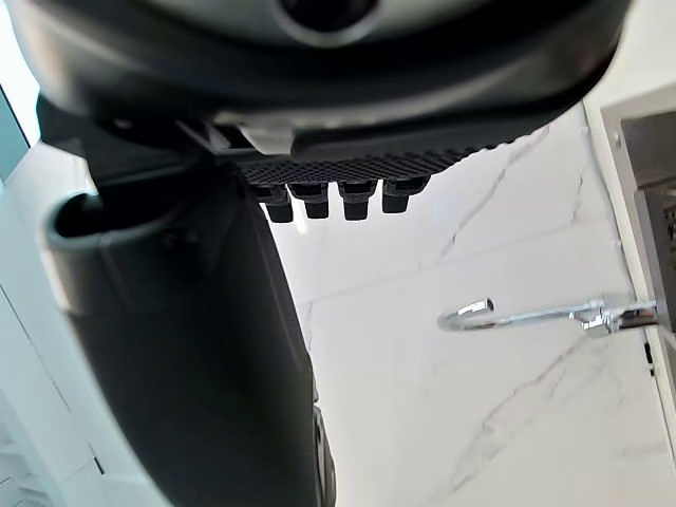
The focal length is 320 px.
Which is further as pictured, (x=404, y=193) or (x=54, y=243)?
(x=404, y=193)

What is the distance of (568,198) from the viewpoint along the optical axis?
597mm

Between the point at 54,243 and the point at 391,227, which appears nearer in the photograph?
the point at 54,243

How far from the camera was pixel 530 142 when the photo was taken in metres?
0.60

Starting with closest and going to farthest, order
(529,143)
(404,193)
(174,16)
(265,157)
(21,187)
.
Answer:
(174,16), (265,157), (404,193), (529,143), (21,187)

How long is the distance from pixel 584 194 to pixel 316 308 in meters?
0.66

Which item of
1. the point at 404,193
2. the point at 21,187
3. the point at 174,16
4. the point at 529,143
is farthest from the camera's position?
the point at 21,187

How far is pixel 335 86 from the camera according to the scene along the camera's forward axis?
0.151ft

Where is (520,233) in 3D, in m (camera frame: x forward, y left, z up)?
(0.640, -0.350, 0.051)

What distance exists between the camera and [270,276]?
0.203 ft

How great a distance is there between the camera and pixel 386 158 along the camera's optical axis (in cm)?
6.9

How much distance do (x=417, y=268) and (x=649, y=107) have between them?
0.46m

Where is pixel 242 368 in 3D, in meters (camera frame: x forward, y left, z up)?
(0.053, 0.017, -0.018)

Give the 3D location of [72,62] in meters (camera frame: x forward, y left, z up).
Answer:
(0.041, 0.036, 0.026)

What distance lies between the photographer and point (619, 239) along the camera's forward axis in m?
0.58

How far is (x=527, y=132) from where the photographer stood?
58mm

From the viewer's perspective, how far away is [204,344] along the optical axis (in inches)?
1.90

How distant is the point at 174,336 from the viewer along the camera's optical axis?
0.05 metres

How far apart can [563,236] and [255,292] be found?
0.71m

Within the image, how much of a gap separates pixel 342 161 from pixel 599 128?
2.260 ft

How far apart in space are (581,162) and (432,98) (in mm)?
686

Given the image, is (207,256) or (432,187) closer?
(207,256)
